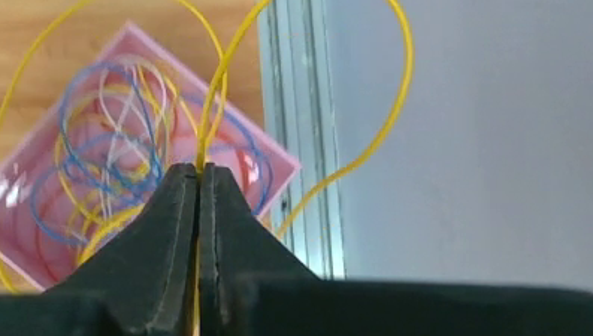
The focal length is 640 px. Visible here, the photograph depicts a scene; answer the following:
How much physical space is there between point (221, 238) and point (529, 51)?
0.244m

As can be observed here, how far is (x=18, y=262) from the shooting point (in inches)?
16.13

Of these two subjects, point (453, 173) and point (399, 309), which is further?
point (453, 173)

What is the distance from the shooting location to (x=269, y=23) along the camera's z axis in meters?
0.528

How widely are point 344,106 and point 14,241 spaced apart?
27.8cm

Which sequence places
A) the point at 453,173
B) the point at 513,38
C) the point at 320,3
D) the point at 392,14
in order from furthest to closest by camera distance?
1. the point at 320,3
2. the point at 392,14
3. the point at 453,173
4. the point at 513,38

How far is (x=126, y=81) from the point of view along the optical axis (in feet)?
1.466

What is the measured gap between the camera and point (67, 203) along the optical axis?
17.82 inches

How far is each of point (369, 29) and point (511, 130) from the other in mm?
177

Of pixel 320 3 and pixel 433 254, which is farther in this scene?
pixel 320 3

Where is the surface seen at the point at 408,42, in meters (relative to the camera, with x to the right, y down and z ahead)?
(0.067, -0.077, 0.398)

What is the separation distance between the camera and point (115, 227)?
1.488 feet

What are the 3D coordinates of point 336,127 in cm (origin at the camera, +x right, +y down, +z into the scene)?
(3.3, -3.6, 56.3)

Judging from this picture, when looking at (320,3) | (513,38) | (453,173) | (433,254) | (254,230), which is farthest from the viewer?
(320,3)

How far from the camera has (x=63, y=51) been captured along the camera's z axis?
46.7 cm

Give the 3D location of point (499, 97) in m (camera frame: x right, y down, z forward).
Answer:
(0.097, -0.035, 0.328)

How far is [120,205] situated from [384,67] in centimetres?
21.1

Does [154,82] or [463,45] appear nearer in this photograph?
[463,45]

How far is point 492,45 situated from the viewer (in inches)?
13.02

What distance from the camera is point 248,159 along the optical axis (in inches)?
17.98

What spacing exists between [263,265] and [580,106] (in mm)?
225

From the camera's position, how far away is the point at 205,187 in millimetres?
124

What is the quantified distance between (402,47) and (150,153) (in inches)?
7.52
